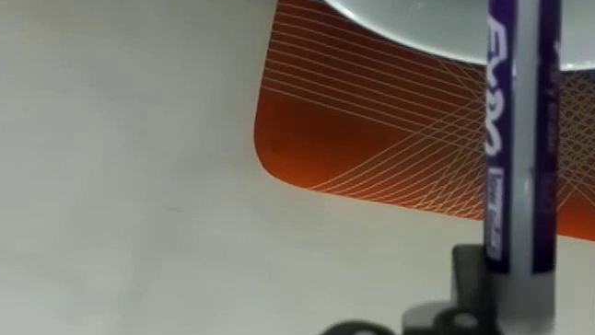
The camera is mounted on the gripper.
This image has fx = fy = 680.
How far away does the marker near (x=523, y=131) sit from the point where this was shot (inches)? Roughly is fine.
Estimated at 6 inches.

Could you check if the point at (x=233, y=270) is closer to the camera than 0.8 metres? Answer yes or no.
no

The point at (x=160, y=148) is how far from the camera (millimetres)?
1183 millimetres.

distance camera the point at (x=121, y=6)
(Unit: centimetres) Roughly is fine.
I'd estimate 118 centimetres.

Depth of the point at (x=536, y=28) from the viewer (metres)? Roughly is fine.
0.15 metres.

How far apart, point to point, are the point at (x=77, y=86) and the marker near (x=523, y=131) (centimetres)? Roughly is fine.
Looks like 114 centimetres.

